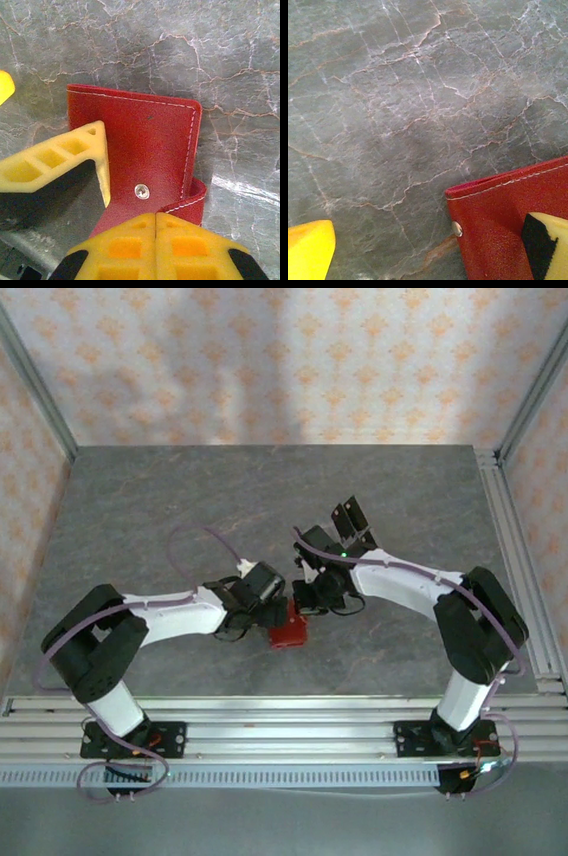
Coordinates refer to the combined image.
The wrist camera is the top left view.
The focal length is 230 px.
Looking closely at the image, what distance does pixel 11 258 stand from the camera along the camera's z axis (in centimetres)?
7.5

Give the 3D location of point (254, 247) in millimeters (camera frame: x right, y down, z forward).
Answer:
(64, 61, 124)

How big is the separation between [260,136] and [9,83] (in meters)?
0.156

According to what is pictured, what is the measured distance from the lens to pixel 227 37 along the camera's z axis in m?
0.100

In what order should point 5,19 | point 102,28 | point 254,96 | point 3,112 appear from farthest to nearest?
point 3,112
point 5,19
point 102,28
point 254,96

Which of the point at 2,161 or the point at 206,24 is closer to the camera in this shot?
the point at 2,161

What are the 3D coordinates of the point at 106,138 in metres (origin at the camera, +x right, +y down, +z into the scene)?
(-0.018, -0.001, 0.128)

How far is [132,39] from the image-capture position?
11.9cm

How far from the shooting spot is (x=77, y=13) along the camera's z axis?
12.8cm

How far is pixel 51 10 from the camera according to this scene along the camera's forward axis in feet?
0.441

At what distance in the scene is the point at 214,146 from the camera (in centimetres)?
11.7

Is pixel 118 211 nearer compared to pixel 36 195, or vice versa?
pixel 36 195

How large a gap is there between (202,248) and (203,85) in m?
0.074

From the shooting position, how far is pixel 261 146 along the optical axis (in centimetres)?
10.7

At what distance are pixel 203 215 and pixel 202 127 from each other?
0.054m

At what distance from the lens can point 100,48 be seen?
0.421ft

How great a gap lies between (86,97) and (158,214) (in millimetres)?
76
